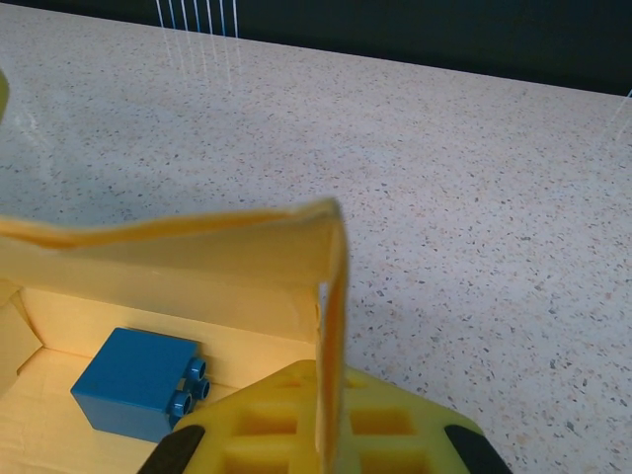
the surface at (271, 74) further from lens than the surface at (185, 271)
Answer: yes
How much distance lies between the surface at (482, 246) and the surface at (355, 392), point to point, in millimeters? No need to be exact. Digits only.
Answer: 217
Guess how far the surface at (522, 312) is from the lens. (in millimeters) No need to be exact. Digits only.
Answer: 227
What depth does the camera see the surface at (482, 246) at, in millimeters? No need to be exact. Digits only.
Answer: 264
Would the surface at (548, 69) be farther from the viewpoint than the surface at (355, 392)?
Answer: yes
Estimate the distance that separates the surface at (77, 51) and the surface at (271, 74). (in millimeters) No need to be exact. Digits only.
Answer: 234
At what distance from the camera does the surface at (77, 51) appear, in millimeters? No need to be exact. Digits only.
Answer: 451
